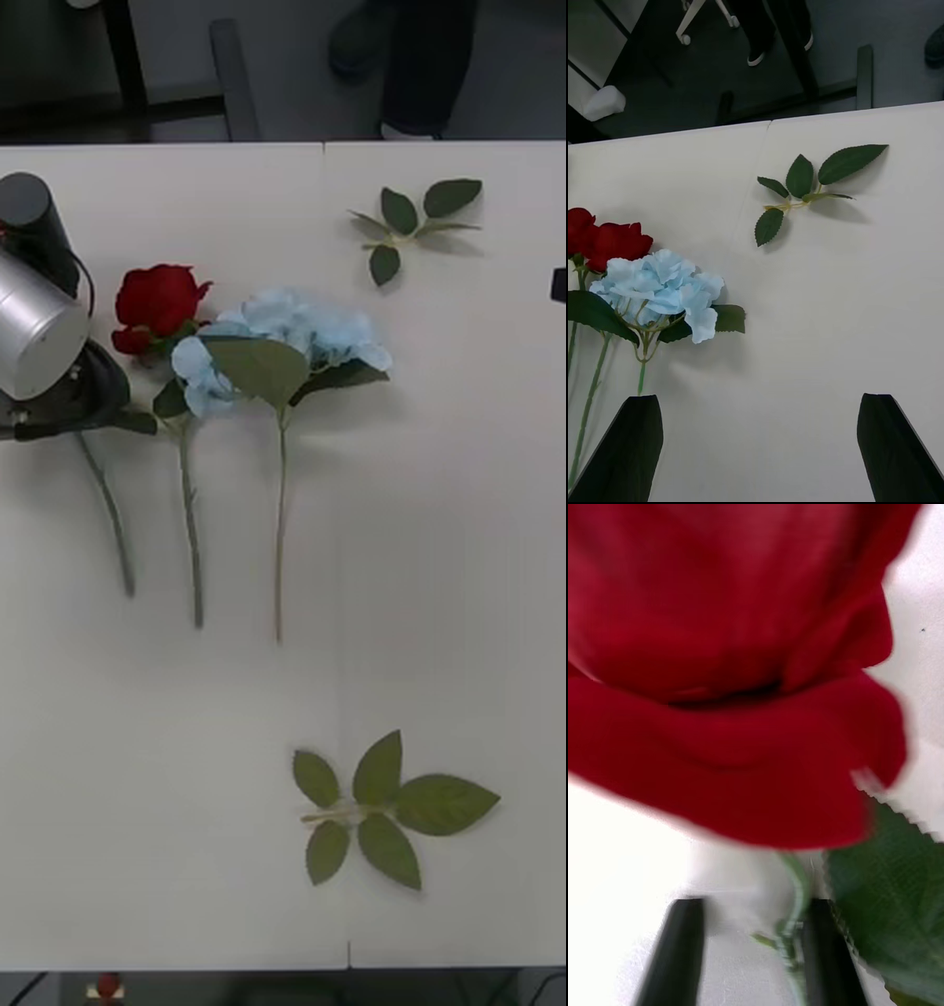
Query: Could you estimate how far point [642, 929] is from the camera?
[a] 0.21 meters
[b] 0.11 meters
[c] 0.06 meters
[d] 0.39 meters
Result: b
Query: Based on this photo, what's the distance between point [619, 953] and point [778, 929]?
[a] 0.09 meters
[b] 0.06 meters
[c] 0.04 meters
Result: b
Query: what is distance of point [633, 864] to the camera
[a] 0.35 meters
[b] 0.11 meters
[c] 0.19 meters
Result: b
